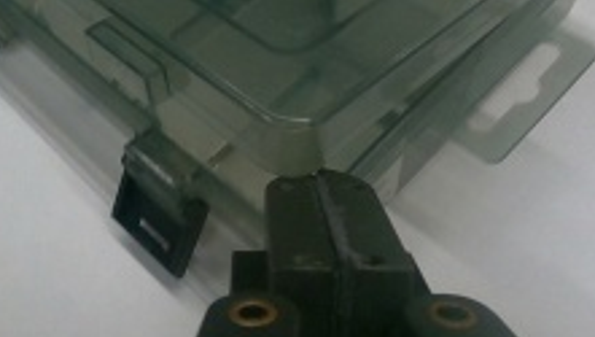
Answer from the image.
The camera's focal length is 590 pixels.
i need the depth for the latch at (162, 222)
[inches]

From where the picture was taken, the latch at (162, 222) is about 5.8 inches away.

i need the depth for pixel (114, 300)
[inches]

From where the picture was taken, pixel (114, 300) is about 6.1 inches away.

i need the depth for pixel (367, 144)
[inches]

From where the picture was taken, pixel (367, 144) is about 4.4 inches away.

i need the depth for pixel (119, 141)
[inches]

From where the picture was taken, pixel (119, 141) is about 7.2 inches away.

